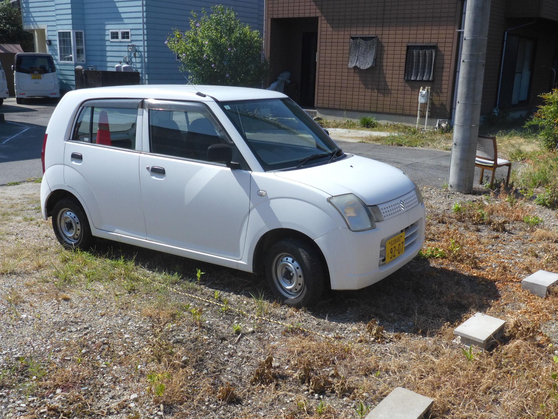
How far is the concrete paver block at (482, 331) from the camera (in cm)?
403.5
